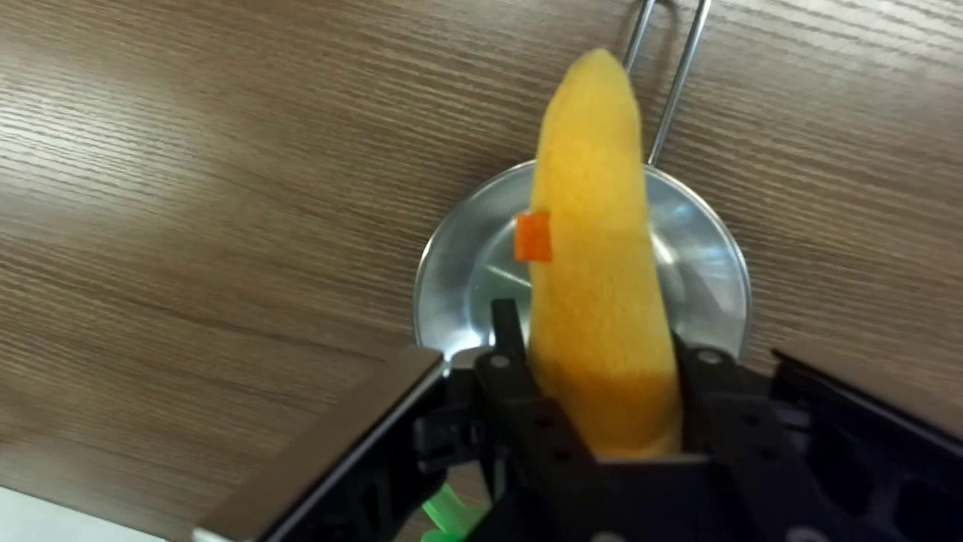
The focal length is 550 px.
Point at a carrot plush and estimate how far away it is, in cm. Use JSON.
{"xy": [599, 341], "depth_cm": 12.0}
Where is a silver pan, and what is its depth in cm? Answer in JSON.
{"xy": [469, 269], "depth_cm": 25.1}
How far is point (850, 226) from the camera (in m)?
0.231
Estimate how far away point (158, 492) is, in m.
0.329
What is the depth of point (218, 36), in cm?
24.5
